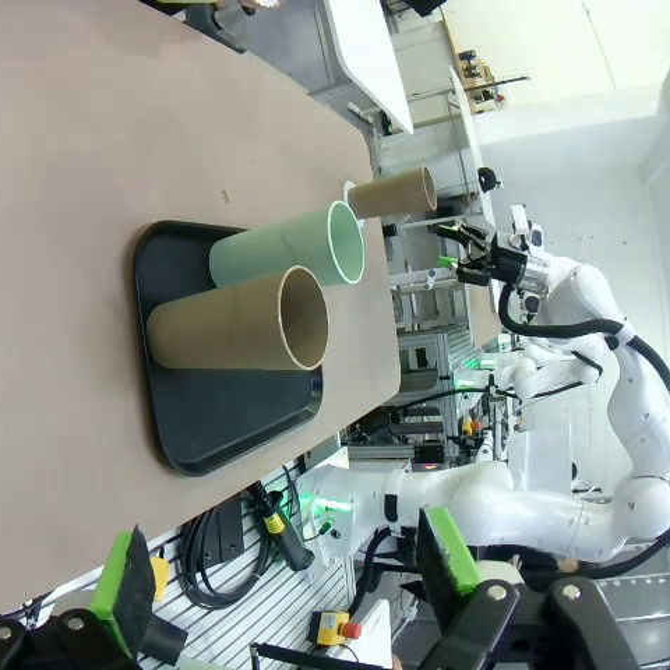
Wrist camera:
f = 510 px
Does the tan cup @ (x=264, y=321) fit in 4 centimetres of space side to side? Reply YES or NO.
NO.
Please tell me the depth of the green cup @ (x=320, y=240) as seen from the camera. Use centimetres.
Estimated at 47.7 centimetres.
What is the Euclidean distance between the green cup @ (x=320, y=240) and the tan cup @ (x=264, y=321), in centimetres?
My estimate is 13.2 centimetres.
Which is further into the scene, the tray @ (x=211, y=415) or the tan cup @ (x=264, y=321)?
The tray is further away.
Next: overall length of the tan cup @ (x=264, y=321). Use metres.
About 0.167 metres.
